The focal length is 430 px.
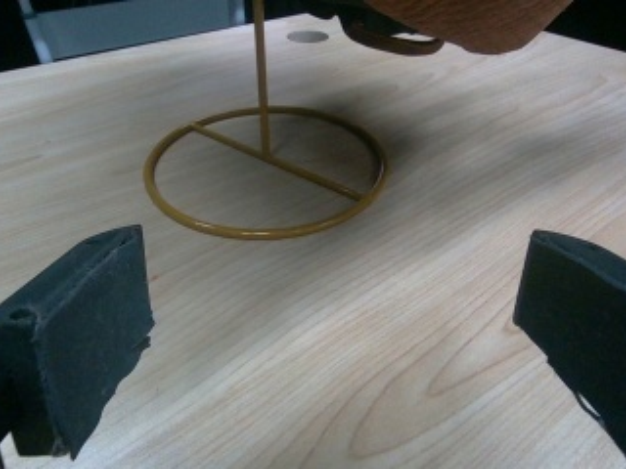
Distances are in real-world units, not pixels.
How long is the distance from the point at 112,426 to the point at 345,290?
0.111m

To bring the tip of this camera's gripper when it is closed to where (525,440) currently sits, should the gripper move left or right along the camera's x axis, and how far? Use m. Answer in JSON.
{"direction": "right", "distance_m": 0.070}

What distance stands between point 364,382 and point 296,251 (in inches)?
3.15

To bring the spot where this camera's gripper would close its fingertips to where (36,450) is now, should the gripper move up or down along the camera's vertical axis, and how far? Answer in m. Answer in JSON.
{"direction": "down", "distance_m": 0.026}

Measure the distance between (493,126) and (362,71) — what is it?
0.147 metres

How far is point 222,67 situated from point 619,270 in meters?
0.417

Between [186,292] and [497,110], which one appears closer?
[186,292]

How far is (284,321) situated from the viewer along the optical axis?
18.7 centimetres

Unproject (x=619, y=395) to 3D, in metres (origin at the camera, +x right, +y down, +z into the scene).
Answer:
(0.050, 0.026, 0.071)

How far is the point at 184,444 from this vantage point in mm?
146

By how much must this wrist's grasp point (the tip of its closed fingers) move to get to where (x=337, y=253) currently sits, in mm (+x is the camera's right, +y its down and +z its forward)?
(8, 2, 108)

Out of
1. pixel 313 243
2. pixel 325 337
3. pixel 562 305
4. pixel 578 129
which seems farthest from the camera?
pixel 578 129

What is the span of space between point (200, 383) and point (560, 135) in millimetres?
311

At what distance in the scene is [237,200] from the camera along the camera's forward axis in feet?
0.832

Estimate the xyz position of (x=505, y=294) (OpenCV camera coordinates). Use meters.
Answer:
(0.090, 0.028, 0.204)

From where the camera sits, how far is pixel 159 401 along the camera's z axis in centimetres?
15.7

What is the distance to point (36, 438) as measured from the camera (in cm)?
6.3

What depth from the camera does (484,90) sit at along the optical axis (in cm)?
38.9

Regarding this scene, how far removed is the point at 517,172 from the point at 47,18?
1691 mm

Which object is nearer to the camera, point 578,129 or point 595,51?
point 578,129

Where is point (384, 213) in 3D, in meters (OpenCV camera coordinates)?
(0.041, -0.012, 0.248)

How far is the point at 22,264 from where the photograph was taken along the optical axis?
209mm

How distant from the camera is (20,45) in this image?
1.462 metres

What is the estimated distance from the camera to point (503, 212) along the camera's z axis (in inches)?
9.91

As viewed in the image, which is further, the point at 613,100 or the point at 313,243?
the point at 613,100

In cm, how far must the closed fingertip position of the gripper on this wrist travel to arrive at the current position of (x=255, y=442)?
7.7

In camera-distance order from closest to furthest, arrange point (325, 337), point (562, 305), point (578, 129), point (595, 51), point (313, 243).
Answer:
point (562, 305)
point (325, 337)
point (313, 243)
point (578, 129)
point (595, 51)
